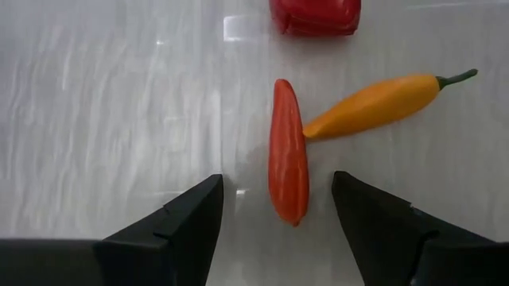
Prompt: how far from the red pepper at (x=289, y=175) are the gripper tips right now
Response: 0.7 in

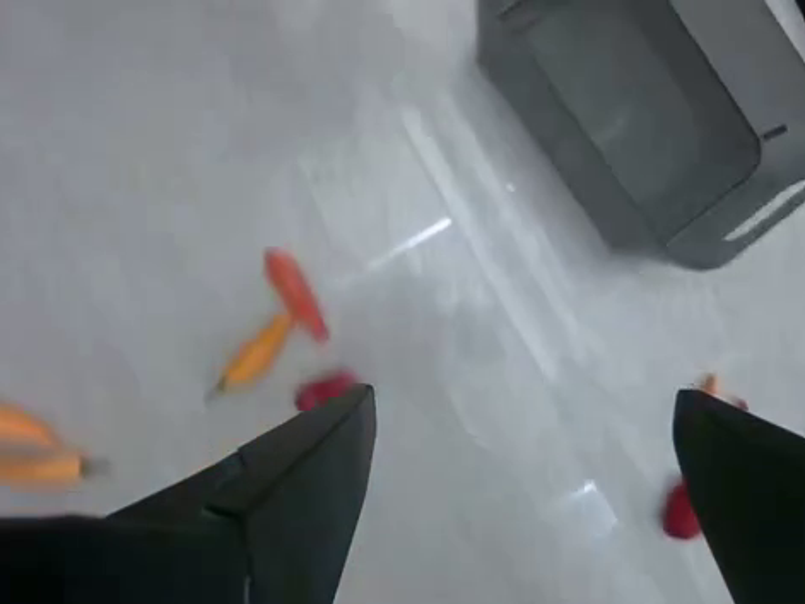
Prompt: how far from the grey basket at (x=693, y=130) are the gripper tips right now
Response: 12.1 in

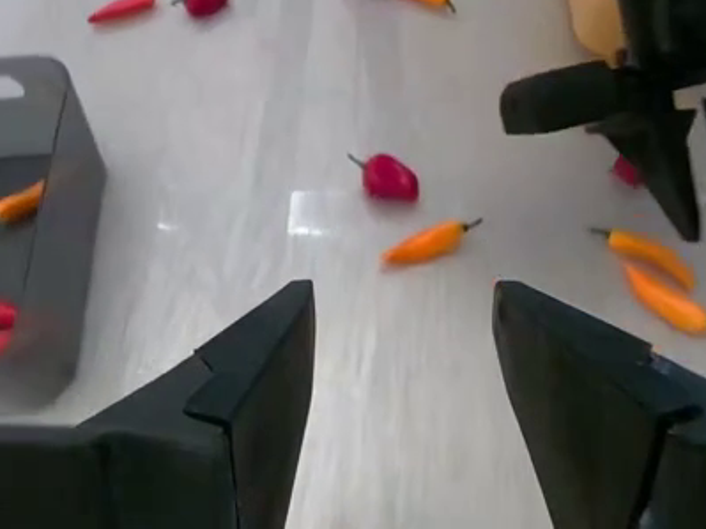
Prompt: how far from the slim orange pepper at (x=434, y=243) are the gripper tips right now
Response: 9.7 in

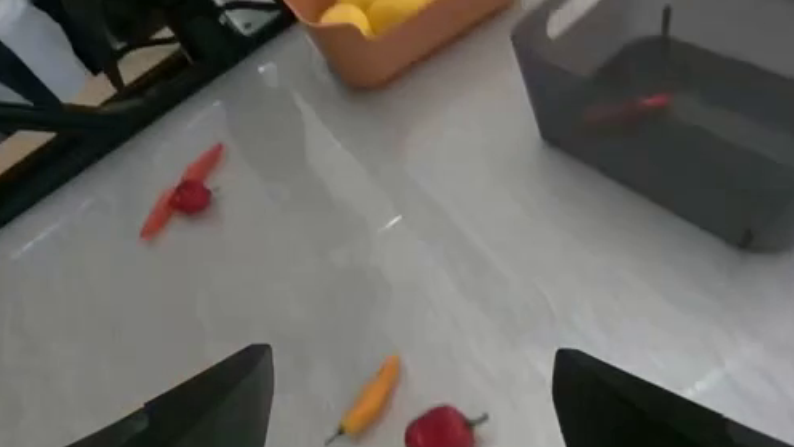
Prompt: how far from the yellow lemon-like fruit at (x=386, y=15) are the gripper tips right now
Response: 16.6 in

